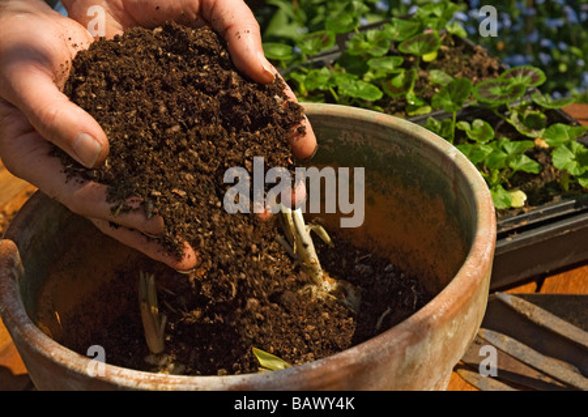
**Question:** Does the green shoot seen at <311, 259> measure less than 5 centimetres from side to side?
**Answer:** Yes

